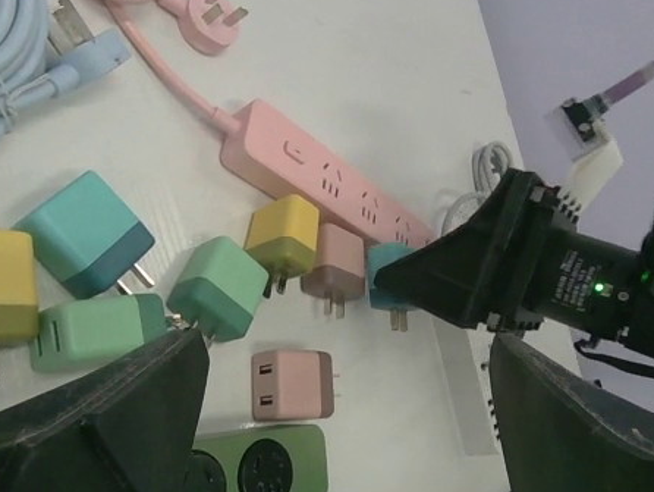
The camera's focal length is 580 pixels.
Q1. Along the gripper's pointing direction, how far is the fingertip plane from the yellow cube charger at column 282, row 231?
A1. 5.9 in

Q2. lateral delta fingertips to the yellow cube charger at column 282, row 231
A2. left 1.8 in

Q3. How far ahead along the tool axis is the pink plug at column 207, row 18 from the TCP?
A3. 10.2 in

Q4. find the forward offset of the teal cube charger at column 217, row 292 from the fingertips along the tool axis
A4. 4.0 in

